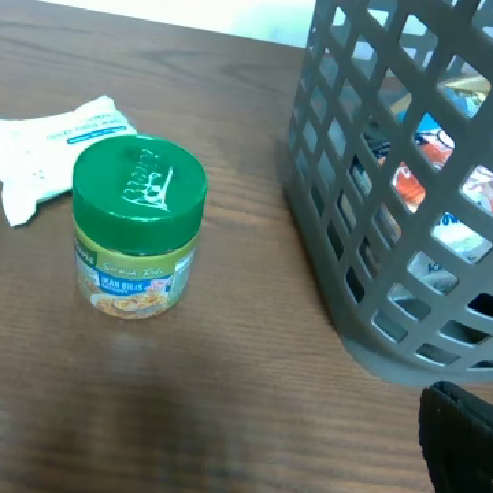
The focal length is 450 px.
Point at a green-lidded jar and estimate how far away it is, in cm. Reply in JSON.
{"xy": [138, 175], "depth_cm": 21.5}
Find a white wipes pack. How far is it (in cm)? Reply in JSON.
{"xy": [32, 148], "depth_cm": 28.8}
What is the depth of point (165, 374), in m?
0.237
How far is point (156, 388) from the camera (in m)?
0.231
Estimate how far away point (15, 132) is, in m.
0.293
